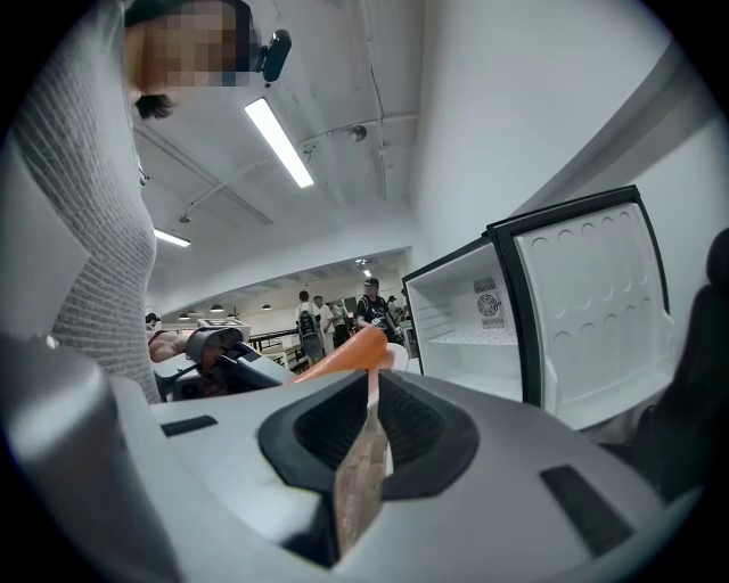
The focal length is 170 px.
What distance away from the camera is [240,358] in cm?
15.6

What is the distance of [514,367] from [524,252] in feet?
1.44

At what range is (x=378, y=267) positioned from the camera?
4220 millimetres

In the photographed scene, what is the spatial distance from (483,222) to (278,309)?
4606 millimetres

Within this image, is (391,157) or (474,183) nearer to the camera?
(474,183)

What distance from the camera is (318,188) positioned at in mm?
2612

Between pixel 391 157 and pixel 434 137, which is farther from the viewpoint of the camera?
pixel 391 157

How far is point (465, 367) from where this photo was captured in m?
0.64

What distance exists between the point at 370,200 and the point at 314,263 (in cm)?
164.6

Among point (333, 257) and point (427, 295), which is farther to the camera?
point (333, 257)

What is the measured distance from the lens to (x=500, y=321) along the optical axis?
1.644 ft

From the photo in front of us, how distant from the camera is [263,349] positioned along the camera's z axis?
3110 mm

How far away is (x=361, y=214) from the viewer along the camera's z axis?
3.17 m

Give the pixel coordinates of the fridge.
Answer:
(480, 331)

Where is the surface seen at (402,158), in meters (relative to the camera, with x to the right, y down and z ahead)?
(0.535, -1.955, 2.215)

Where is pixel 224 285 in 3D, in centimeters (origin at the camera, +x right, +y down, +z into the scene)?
(-308.9, -6.9, 313.1)

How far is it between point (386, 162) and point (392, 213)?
3.416 ft

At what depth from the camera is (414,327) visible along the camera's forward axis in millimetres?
631
